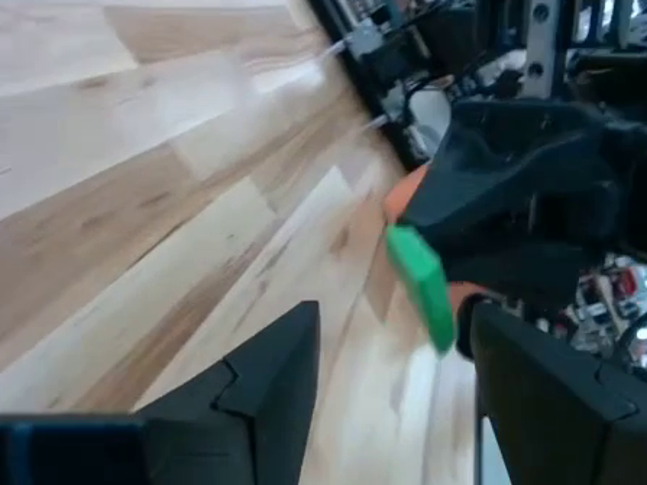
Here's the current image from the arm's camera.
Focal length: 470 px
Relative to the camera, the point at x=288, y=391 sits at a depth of 7.8 cm.
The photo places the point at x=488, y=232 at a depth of 16.6 cm.
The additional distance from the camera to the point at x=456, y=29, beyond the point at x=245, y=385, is 48.7 cm.
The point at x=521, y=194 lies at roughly 15.5 cm from the camera.
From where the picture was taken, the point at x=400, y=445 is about 35.4 cm away.
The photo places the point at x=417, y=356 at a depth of 44.3 cm.
